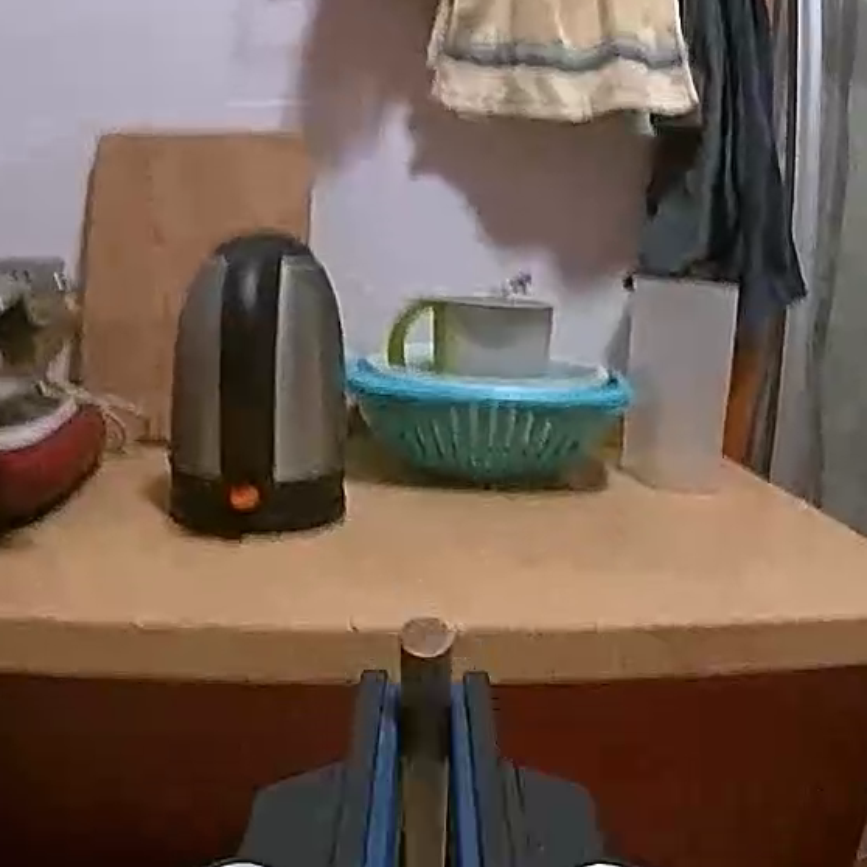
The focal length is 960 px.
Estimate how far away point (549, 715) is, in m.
0.626
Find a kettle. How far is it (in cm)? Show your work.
Pixel: (257, 442)
Opposite edges: (173, 384), (344, 384)
Apparent size = 344 - 173 = 171 px
Physical size ≈ 13.6 cm
Depth = focal length * physical size / apparent size = 960 * 13.6 / 171 = 76.4 cm
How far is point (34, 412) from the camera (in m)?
0.829
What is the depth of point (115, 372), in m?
1.030
